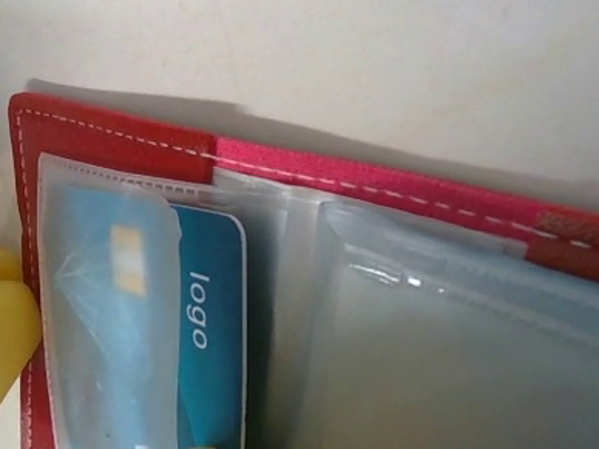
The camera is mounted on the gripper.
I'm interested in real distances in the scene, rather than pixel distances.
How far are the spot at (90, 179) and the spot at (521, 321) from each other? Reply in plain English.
About 7.4 centimetres, straight-line.
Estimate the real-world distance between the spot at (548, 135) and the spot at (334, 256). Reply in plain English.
Just about 3.0 centimetres.
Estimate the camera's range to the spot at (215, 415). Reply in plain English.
Its depth is about 9.1 centimetres.
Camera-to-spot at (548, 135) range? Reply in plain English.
6.5 centimetres, roughly.
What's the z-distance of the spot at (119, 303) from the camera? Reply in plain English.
Approximately 10.3 centimetres.
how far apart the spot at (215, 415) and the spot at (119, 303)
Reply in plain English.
Around 2.8 centimetres.
